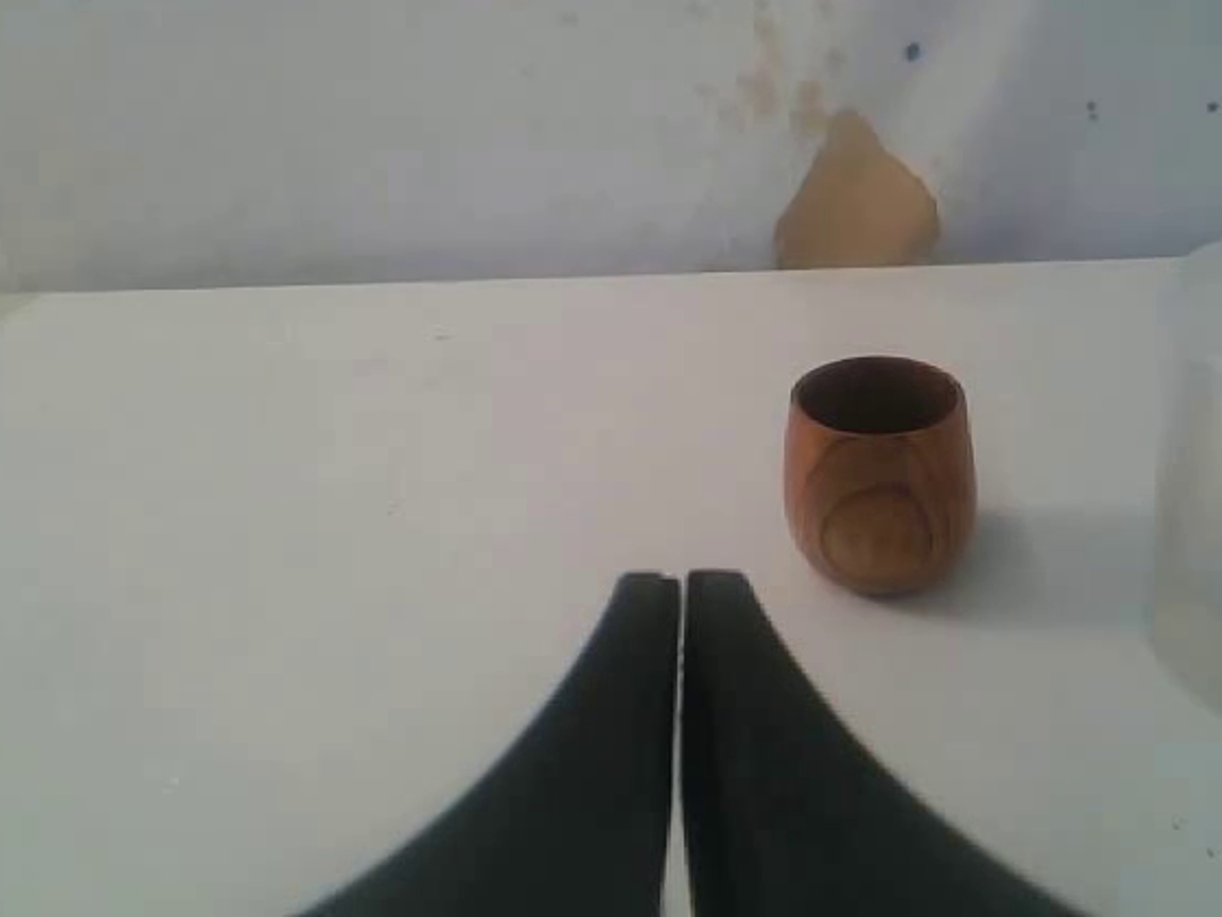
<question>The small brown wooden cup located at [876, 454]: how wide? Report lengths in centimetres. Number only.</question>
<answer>7.1</answer>
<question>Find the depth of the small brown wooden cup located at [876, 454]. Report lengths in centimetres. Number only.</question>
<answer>38.6</answer>
